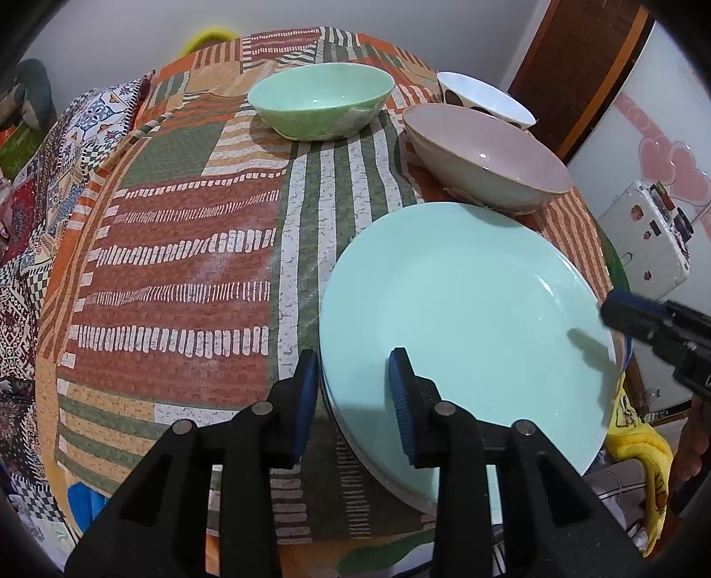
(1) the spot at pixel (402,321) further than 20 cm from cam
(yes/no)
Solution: no
